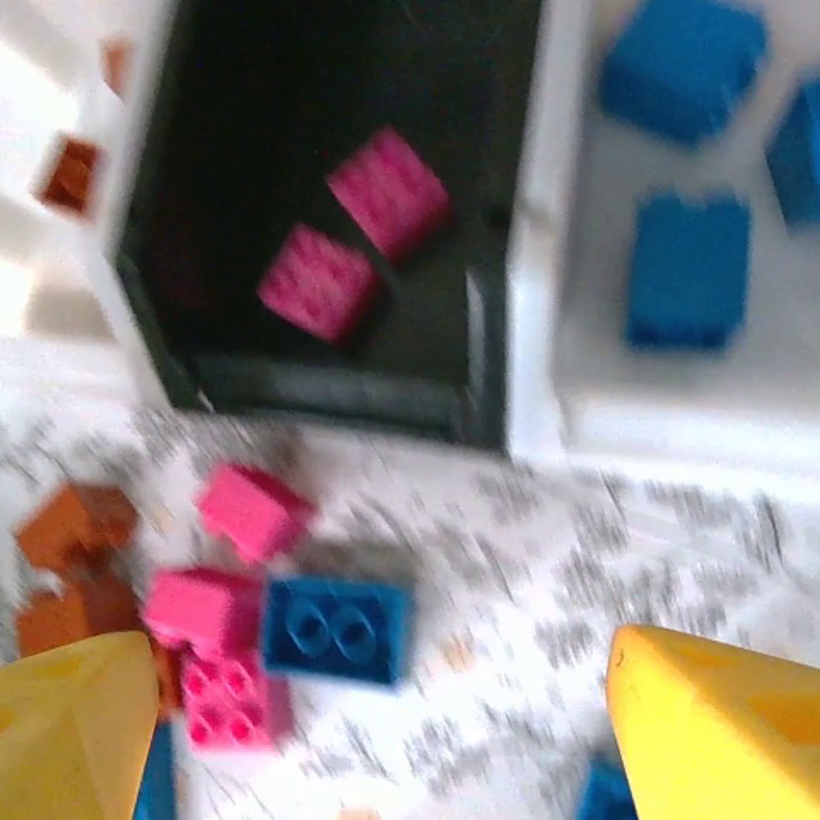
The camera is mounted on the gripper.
Prompt: Which side of the gripper jaws is the pink lego at column 245, row 504 on in the image, right or left?
Response: Left.

Prompt: Would the blue lego at column 685, row 58 have to shift to the right or to the left to be centred horizontally in the shot?
Response: Left.

Prompt: I need the image direction: is the pink lego at column 245, row 504 up or down from the blue lego at column 685, row 58 in this shot?
Response: Down.

